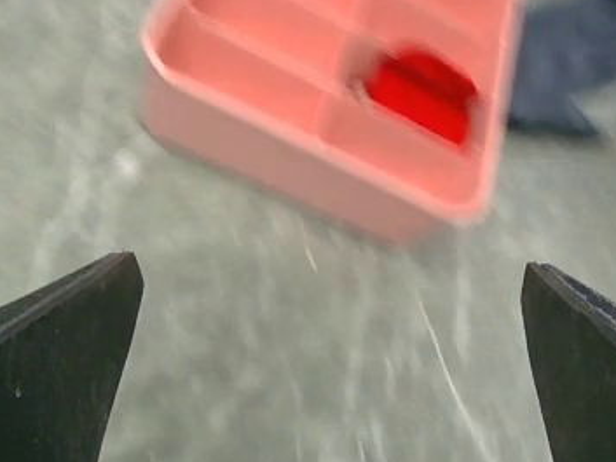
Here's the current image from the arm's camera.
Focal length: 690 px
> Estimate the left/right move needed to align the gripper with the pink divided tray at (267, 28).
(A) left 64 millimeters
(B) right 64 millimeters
A
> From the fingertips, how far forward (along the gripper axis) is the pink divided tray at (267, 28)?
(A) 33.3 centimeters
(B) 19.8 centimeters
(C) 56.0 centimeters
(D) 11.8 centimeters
A
